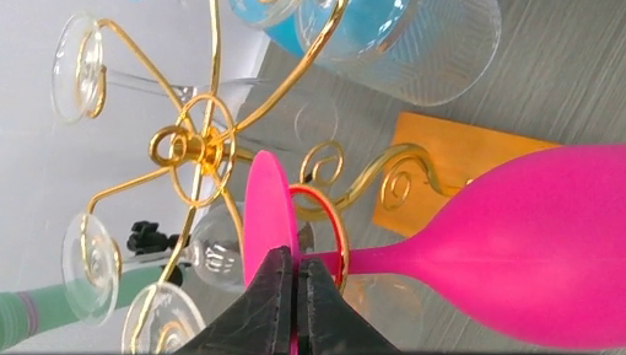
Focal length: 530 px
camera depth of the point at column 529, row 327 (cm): 17.8
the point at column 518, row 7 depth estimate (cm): 49.1
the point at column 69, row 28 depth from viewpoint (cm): 33.1
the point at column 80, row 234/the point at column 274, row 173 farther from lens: point at column 80, row 234
